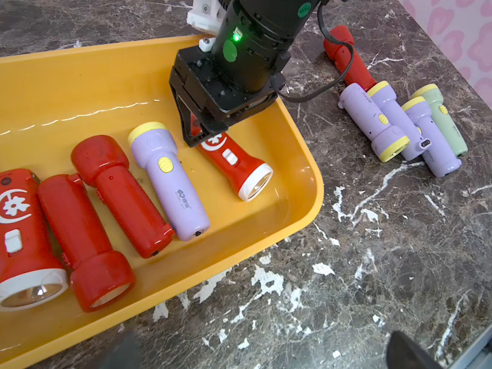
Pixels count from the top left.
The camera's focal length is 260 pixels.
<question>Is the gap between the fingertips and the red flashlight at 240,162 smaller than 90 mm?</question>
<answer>no</answer>
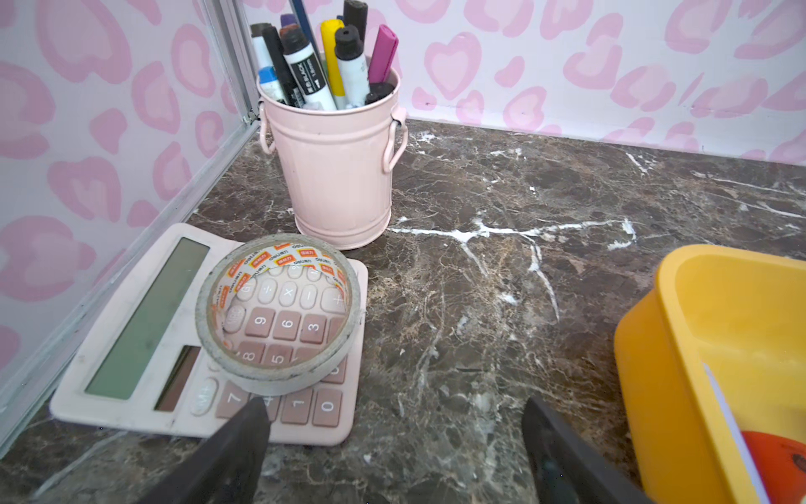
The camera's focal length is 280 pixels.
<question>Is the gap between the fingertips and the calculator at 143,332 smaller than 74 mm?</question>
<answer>no</answer>
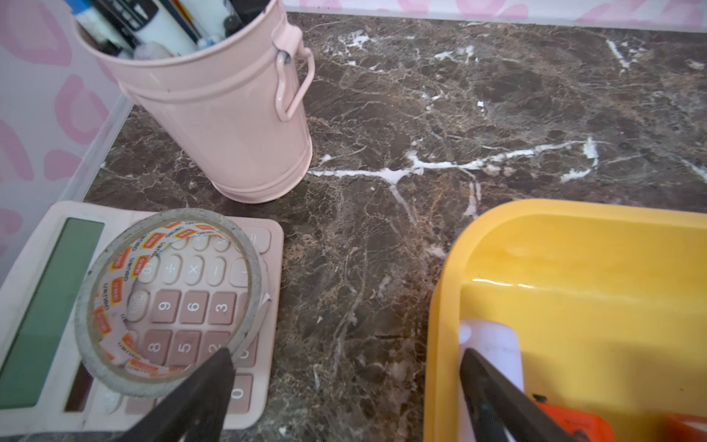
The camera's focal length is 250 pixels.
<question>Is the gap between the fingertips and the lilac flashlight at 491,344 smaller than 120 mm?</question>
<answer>yes</answer>
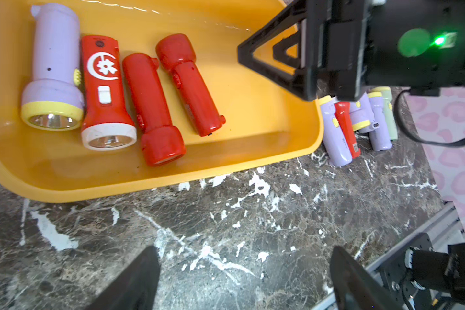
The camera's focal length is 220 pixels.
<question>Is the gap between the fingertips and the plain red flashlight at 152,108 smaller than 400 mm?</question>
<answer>yes</answer>
